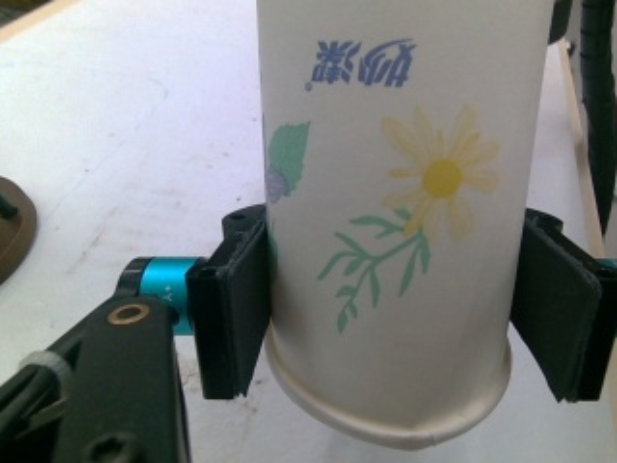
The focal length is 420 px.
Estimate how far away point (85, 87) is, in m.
0.335
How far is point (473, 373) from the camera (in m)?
0.088
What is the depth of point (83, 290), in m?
0.208
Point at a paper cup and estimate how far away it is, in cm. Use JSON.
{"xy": [402, 80], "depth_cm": 6.8}
